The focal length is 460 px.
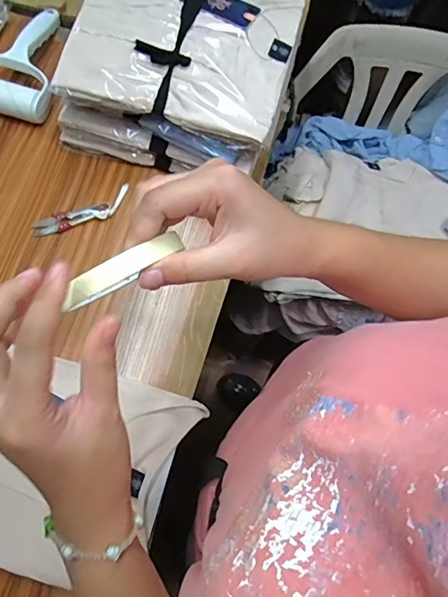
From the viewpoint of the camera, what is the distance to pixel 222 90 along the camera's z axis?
52.4 cm

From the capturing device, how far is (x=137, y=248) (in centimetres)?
24.4

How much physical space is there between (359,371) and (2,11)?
27.67 inches

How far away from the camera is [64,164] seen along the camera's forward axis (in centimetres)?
61.2

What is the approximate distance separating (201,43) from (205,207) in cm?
37.2

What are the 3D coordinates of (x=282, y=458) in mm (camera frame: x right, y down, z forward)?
(35, 98, 282)

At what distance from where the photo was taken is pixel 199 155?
563 mm

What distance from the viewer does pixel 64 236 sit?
576mm

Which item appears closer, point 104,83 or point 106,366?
point 106,366

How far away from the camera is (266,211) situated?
263 mm

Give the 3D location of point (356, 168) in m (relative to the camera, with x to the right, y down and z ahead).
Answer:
(0.264, -0.261, 0.943)

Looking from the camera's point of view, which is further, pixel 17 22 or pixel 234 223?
pixel 17 22

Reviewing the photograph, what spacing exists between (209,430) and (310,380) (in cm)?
117.3

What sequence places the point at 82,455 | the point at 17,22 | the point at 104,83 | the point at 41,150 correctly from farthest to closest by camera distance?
the point at 17,22, the point at 41,150, the point at 104,83, the point at 82,455

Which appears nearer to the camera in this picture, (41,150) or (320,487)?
(320,487)

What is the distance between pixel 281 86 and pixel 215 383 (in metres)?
1.059

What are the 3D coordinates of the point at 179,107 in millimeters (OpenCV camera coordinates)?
(-51, -217, 523)

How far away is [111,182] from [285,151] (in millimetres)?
510

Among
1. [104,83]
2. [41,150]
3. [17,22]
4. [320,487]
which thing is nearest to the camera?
[320,487]

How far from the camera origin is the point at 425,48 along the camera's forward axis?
0.890 meters

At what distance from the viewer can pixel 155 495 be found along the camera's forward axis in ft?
1.531

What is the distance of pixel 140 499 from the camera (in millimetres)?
457

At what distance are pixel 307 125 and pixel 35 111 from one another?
0.591 m
